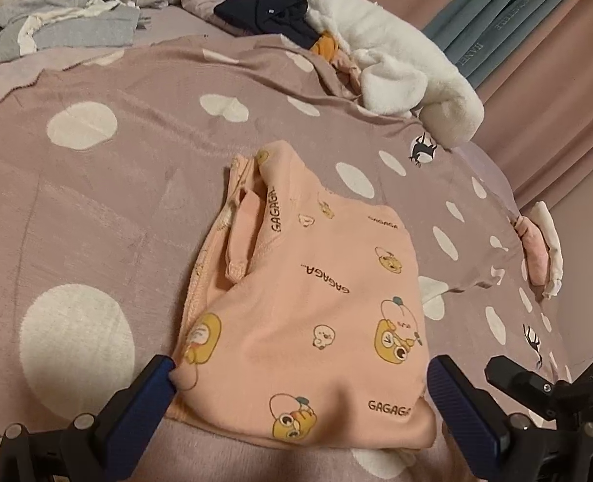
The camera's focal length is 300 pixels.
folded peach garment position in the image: 305,315
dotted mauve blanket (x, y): 76,208
